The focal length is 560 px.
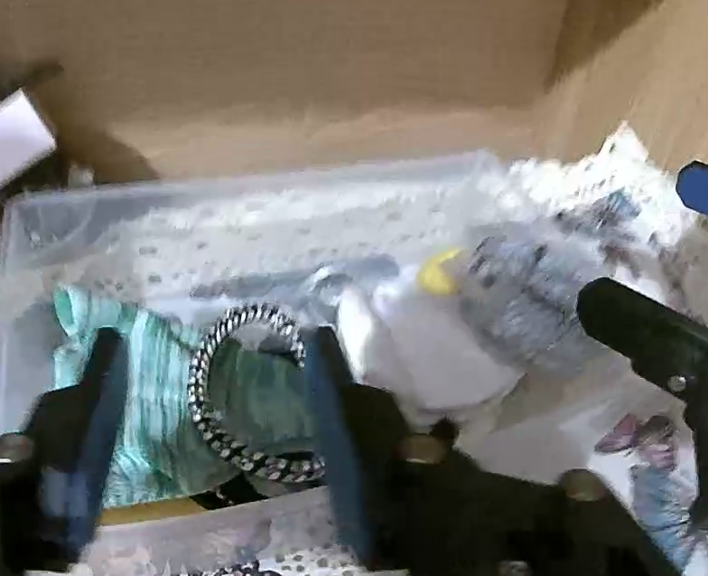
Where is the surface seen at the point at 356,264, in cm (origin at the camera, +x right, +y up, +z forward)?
(0.1, 1.4, 33.3)

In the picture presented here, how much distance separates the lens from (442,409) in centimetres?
21.0

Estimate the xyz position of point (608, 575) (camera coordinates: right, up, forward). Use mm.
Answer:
(38, -41, 66)

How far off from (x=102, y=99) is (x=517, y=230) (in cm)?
26.1

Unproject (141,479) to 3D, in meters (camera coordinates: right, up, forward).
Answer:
(-0.058, -0.057, 0.146)

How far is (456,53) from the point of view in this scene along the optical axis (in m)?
0.415

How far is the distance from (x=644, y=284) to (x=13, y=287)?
37.4 cm

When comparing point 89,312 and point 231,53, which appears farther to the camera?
point 231,53

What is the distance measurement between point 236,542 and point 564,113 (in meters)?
0.451

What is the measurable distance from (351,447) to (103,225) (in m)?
0.201

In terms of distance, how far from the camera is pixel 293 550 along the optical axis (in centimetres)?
20.5

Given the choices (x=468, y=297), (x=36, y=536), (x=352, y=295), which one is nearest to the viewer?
(x=36, y=536)

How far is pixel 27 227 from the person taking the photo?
21.5cm

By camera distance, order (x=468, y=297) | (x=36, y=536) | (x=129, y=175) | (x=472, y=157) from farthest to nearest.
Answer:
(x=129, y=175), (x=472, y=157), (x=468, y=297), (x=36, y=536)

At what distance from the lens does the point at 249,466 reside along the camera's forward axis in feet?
0.505

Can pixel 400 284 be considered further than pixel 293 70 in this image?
No

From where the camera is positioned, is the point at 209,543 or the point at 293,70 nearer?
the point at 209,543

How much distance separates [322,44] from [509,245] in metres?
0.210

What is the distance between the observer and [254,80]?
351 millimetres

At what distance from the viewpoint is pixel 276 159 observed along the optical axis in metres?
0.404

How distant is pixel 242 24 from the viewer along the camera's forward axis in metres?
0.319

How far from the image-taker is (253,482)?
0.157m

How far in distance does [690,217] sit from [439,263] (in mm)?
276
